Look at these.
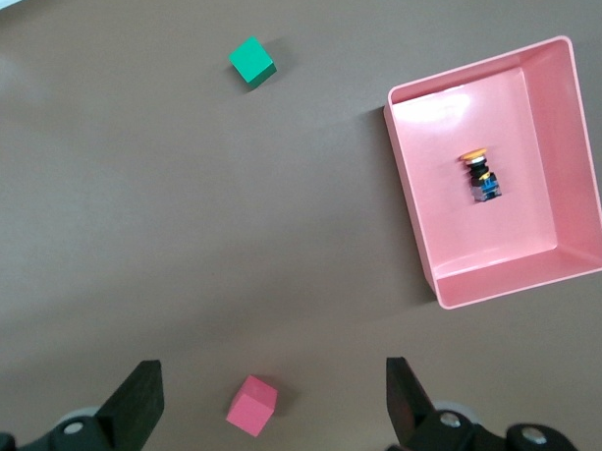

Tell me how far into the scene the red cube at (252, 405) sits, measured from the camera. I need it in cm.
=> 63
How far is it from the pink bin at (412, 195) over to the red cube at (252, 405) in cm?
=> 42
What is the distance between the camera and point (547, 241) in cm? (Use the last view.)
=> 62
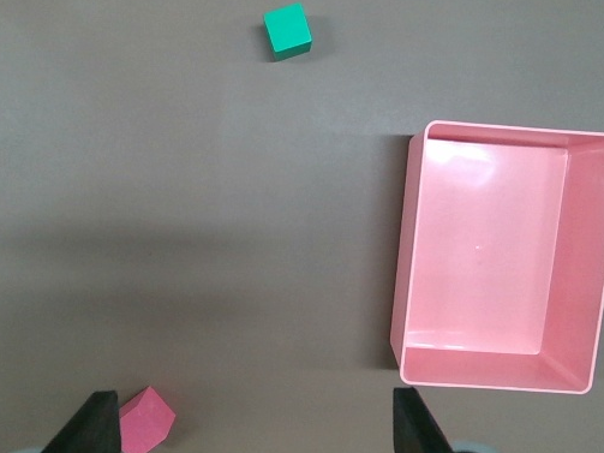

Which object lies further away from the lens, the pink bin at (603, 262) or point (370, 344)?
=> point (370, 344)
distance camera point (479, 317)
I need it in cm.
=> 67
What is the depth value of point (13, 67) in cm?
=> 61
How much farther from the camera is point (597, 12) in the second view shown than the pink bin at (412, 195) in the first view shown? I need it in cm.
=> 9
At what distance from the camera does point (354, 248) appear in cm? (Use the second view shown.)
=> 66
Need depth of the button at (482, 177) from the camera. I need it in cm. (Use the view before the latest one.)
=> 58
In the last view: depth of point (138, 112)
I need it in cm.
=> 62
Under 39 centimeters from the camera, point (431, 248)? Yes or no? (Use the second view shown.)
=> No.
